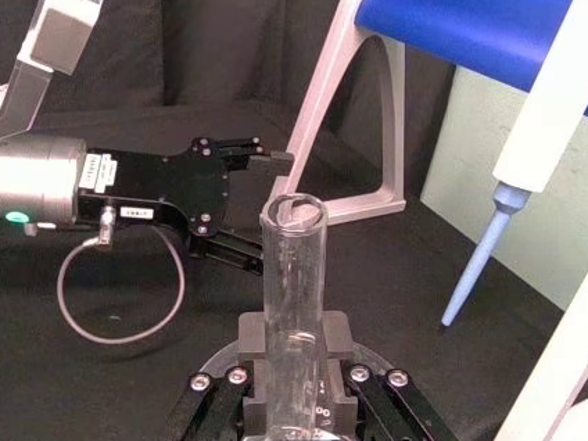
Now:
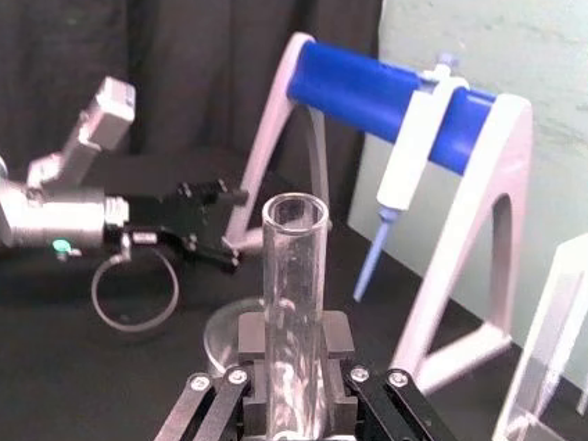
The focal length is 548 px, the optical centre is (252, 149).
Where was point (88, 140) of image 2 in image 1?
[31, 57]
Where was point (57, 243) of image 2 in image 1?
[10, 214]
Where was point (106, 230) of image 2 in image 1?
[79, 200]
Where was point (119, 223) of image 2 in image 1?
[100, 191]
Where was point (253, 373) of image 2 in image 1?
on the gripper
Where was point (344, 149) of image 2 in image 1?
[424, 106]
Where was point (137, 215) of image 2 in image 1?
[128, 181]
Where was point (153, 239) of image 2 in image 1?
[149, 216]
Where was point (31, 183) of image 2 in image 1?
out of view
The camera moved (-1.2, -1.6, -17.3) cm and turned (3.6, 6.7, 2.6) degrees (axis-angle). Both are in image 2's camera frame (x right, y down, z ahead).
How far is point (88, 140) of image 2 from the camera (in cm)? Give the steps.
Same point in image 1: (31, 57)
Lens distortion: small
Corrected for the turn = (31, 57) rotated by (-3.6, -6.7, -2.6) degrees = (-49, 100)
Parallax in x = -49 − 88 = -137 px
Pixels from centre = -49 − 252 = -301 px
Depth = (focal length × move right − pixels from centre × move ahead) / parallax = (548 × (-1.2) − (-301) × (-17.3)) / (-137) = (-657.6 − 5207.3) / (-137) = -5864.9 / (-137) = 42.8 cm
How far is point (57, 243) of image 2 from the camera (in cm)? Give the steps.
Same point in image 1: (10, 214)
Lens distortion: small
Corrected for the turn = (10, 214) rotated by (-3.6, -6.7, -2.6) degrees = (-70, 268)
Parallax in x = -70 − 57 = -127 px
Pixels from centre = -70 − 252 = -322 px
Depth = (focal length × move right − pixels from centre × move ahead) / parallax = (548 × (-1.2) − (-322) × (-17.3)) / (-127) = (-657.6 − 5570.6) / (-127) = -6228.2 / (-127) = 49.0 cm
